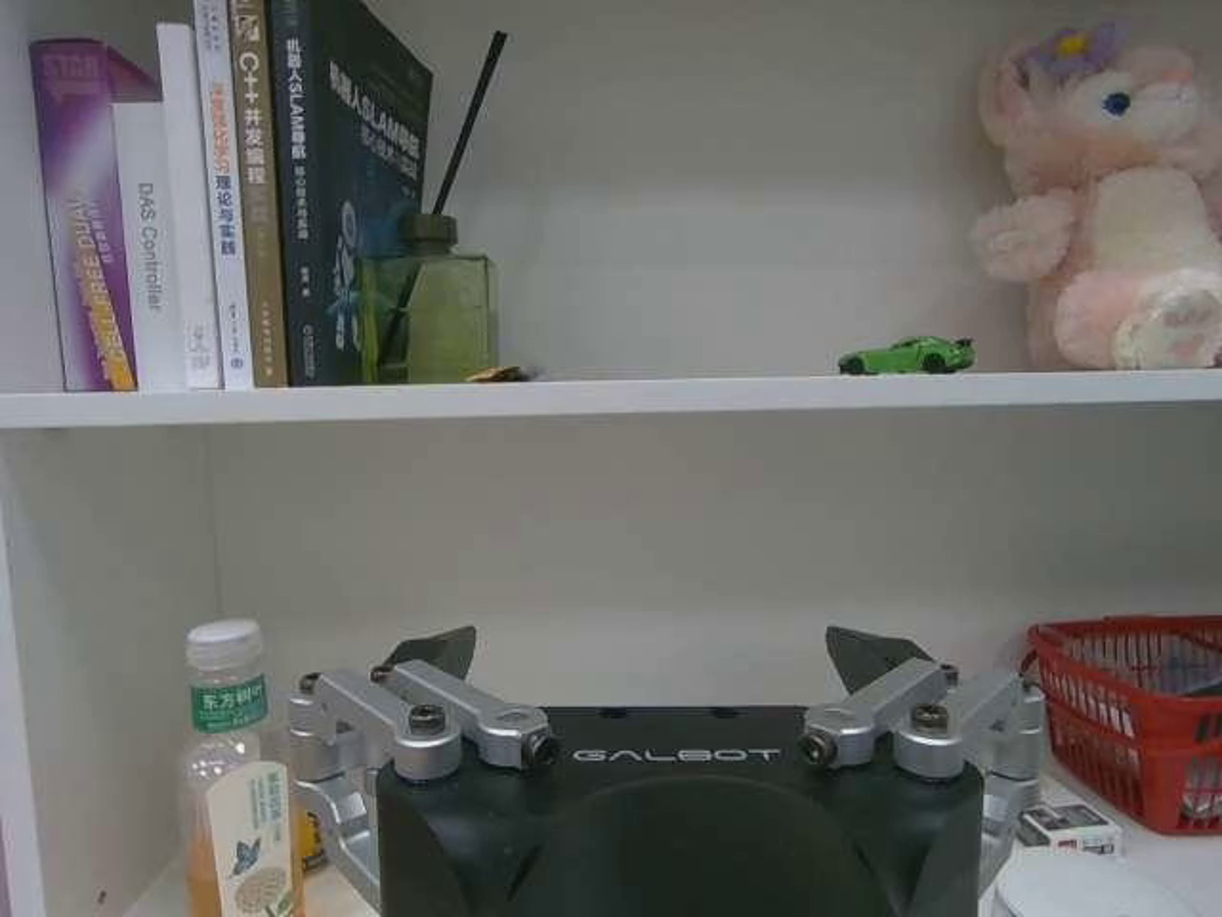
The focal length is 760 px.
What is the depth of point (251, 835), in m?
0.44
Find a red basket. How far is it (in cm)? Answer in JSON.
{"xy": [1127, 730], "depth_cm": 56.4}
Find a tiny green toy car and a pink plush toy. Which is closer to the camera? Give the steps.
Tiny green toy car: pixel (913, 354), depth ≈ 46.7 cm
Pink plush toy: pixel (1104, 128), depth ≈ 55.1 cm
Compare the depths: 46.7 < 55.1
Answer: tiny green toy car
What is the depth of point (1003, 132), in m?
0.59
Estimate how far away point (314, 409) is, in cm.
40.7
